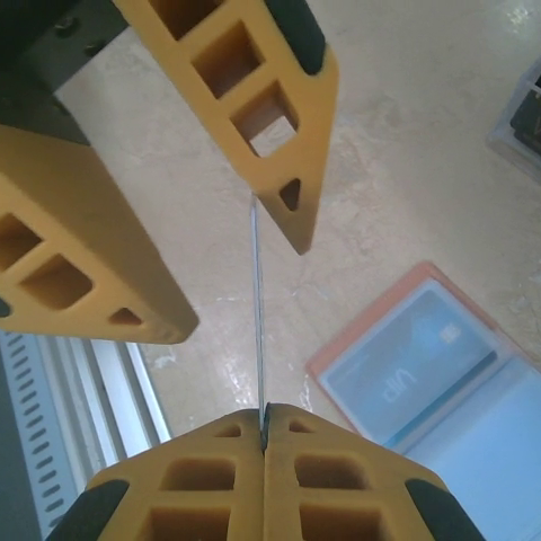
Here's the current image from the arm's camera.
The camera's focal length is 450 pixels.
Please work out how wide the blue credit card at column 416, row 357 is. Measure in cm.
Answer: About 5.9 cm
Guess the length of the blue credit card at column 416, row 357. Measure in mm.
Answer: About 96 mm
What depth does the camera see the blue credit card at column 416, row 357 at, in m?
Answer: About 0.264 m
